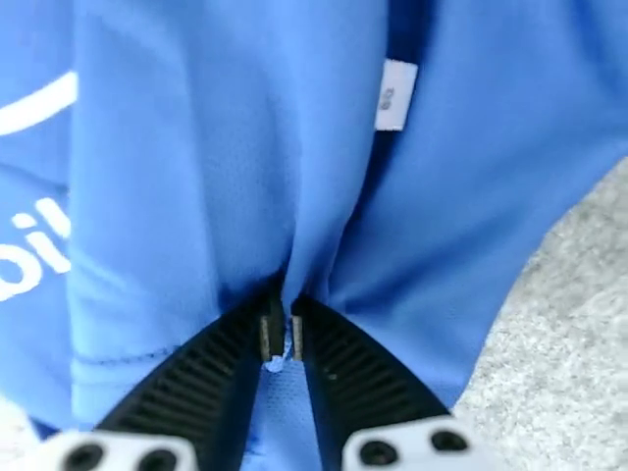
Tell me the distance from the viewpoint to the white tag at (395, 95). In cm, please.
~10.4 cm

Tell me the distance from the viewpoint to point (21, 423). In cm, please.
~15.9 cm

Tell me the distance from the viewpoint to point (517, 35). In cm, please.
~9.9 cm

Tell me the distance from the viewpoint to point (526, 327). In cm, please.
~13.9 cm

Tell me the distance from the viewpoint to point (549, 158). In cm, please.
~11.1 cm

